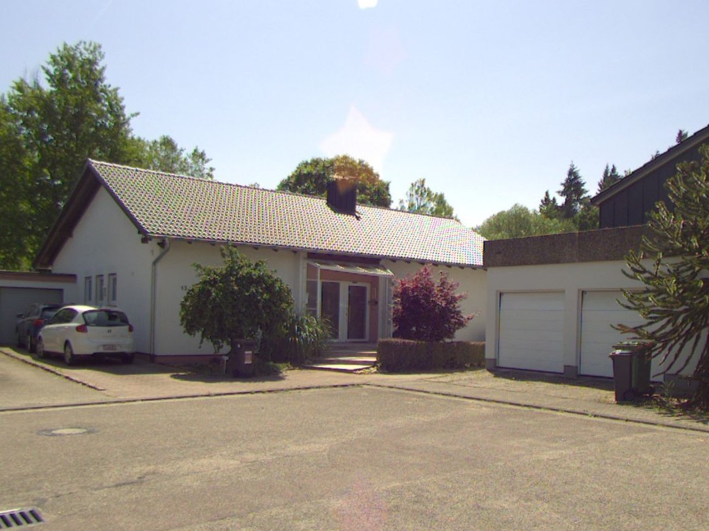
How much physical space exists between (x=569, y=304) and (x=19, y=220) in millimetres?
33767

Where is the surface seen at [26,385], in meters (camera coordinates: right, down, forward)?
(-6.84, 2.44, 13.83)

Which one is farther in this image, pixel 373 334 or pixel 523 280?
pixel 373 334

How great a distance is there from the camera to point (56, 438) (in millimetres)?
8388

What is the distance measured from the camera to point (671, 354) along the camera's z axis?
39.9 ft

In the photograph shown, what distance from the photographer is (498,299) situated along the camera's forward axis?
60.7ft

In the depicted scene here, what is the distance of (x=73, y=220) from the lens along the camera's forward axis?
26.4 metres

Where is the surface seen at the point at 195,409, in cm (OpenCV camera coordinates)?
(-266, 234, 1097)

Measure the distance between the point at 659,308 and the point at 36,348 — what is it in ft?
56.1

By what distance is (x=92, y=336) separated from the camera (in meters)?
17.7

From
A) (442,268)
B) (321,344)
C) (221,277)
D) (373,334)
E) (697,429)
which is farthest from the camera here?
(442,268)

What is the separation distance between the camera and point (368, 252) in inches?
901

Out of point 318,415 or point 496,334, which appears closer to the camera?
point 318,415

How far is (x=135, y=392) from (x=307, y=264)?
9890 millimetres

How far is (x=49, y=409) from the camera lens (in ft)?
35.8

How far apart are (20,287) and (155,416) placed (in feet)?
60.6

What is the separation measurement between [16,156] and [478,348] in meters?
35.7

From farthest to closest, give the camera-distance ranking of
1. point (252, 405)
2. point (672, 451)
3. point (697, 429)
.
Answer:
1. point (252, 405)
2. point (697, 429)
3. point (672, 451)

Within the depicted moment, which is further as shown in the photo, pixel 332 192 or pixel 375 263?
pixel 332 192

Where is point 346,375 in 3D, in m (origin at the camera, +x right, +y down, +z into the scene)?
(-0.20, 2.80, 17.19)

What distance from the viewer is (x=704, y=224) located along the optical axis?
39.2ft

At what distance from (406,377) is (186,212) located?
29.4ft

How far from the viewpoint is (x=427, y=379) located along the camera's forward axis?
16249 millimetres
